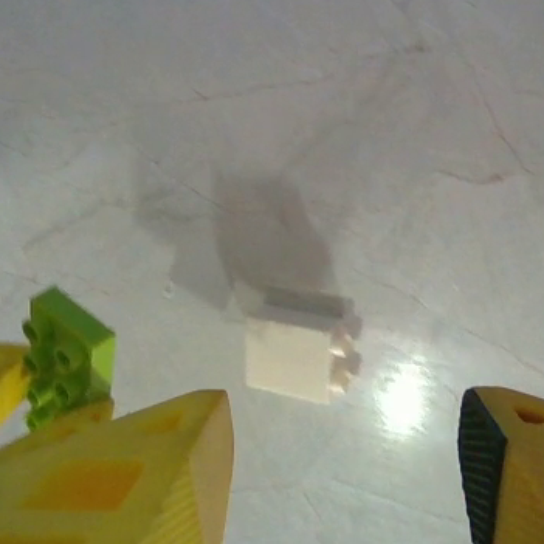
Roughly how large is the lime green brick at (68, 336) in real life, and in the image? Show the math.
Physical size: about 3.8 cm
Opposite edges: (67, 296), (71, 409)
Apparent size = sqrt((71 - 67)^2 + (409 - 296)^2) = 113 px
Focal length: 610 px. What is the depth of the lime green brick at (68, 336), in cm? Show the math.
Distance from the camera = focal length * physical size / apparent size = 610 * 3.8 / 113 = 20.5 cm
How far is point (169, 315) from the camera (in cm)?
28.8
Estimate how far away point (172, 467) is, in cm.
6.7
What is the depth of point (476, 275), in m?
0.226
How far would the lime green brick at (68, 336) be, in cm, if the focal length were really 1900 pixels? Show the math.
Distance from the camera = focal length * physical size / apparent size = 1900 * 3.8 / 113 = 63.9 cm
